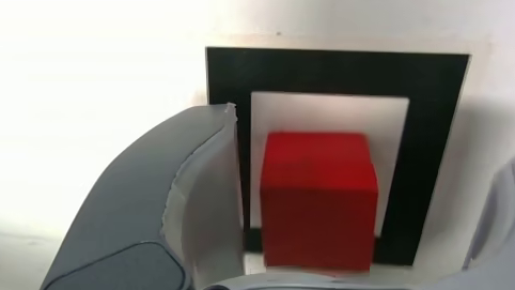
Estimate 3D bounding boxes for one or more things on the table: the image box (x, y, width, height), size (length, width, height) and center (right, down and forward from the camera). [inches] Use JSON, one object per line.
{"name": "red cube", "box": [261, 133, 117, 138], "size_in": [1.6, 1.6, 1.5], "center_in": [0.9, 0.8, 6.6]}

